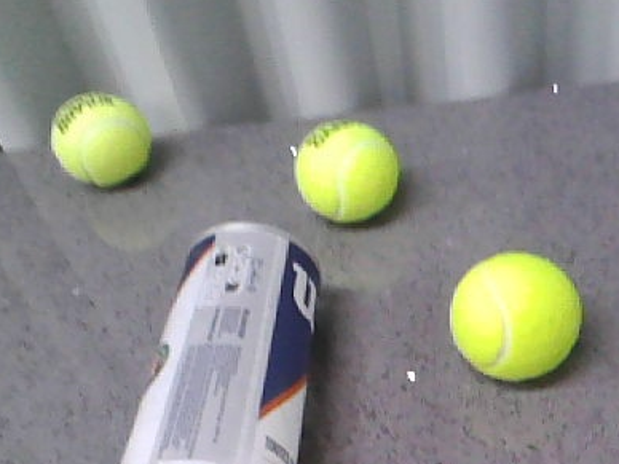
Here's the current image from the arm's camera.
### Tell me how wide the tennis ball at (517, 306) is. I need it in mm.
Width-wise, the tennis ball at (517, 306) comes in at 66 mm.

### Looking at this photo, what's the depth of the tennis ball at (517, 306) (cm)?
The distance between the lens and the tennis ball at (517, 306) is 38 cm.

